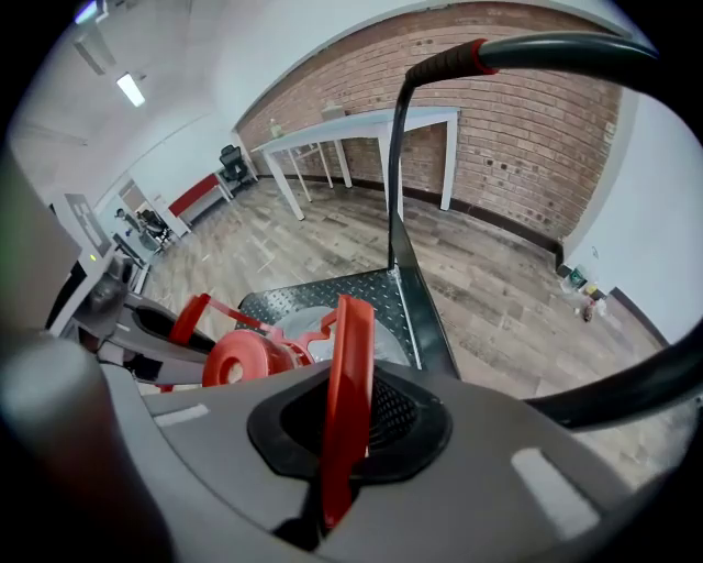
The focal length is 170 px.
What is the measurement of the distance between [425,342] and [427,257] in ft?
2.56

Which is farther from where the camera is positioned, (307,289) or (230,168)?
(230,168)

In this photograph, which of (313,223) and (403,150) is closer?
(403,150)

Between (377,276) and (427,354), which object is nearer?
(427,354)

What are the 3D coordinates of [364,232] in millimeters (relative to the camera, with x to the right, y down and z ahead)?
(62, -347, 1206)

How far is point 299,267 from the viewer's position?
112.8 cm

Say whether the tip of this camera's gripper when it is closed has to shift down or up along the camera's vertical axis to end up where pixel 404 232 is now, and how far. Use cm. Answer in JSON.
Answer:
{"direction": "up", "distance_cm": 15.6}

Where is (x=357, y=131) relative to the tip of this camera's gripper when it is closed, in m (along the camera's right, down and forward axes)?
(0.013, -0.582, 0.369)

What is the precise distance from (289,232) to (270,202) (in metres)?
1.07

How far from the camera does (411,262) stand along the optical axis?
0.32 m

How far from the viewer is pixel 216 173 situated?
2568mm

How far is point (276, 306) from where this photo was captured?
755 mm

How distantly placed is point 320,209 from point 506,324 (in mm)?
1716

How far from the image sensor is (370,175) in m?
1.50

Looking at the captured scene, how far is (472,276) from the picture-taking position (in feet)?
2.64

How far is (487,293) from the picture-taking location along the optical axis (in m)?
0.73

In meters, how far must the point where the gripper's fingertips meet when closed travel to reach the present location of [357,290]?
0.60

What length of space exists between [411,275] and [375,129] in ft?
1.63

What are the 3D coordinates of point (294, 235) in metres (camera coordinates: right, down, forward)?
(-0.539, -0.383, 1.389)

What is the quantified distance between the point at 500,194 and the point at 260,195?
3221mm

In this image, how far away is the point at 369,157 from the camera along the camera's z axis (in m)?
1.35

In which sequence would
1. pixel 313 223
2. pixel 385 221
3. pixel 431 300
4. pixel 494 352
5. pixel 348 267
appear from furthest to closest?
pixel 313 223 → pixel 385 221 → pixel 348 267 → pixel 494 352 → pixel 431 300

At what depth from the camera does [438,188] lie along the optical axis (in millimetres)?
1138

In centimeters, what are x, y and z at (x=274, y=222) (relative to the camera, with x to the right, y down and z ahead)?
(-89.6, -61.9, 165.4)

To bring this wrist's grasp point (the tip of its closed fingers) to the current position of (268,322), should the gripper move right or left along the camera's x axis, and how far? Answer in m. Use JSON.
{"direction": "left", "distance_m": 0.401}

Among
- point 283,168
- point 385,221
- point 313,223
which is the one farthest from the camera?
point 283,168

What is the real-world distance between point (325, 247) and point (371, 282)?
613mm
